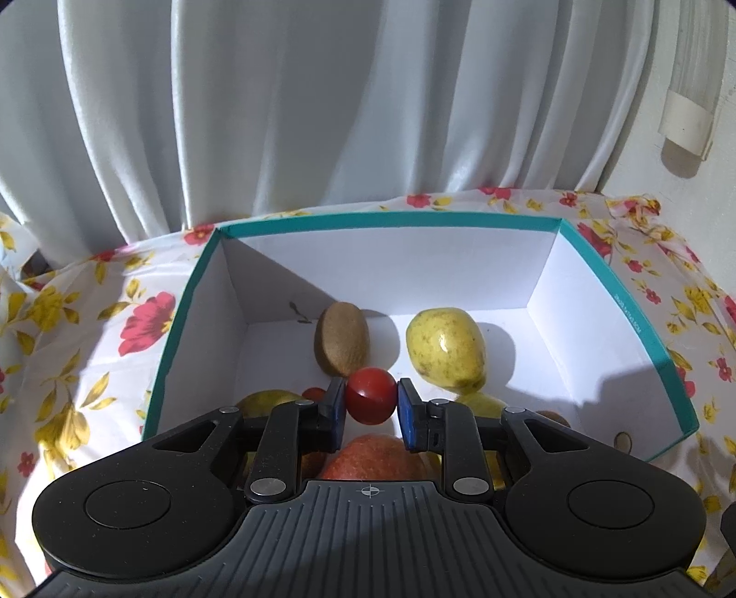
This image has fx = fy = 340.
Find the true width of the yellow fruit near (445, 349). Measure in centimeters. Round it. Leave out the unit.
6
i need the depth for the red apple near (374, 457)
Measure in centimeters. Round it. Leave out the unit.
16
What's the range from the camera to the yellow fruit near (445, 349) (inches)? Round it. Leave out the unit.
9
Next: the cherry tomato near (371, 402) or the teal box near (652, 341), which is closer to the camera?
cherry tomato
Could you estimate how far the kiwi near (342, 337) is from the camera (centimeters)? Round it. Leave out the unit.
26
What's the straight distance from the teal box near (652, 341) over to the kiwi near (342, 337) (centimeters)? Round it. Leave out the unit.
22
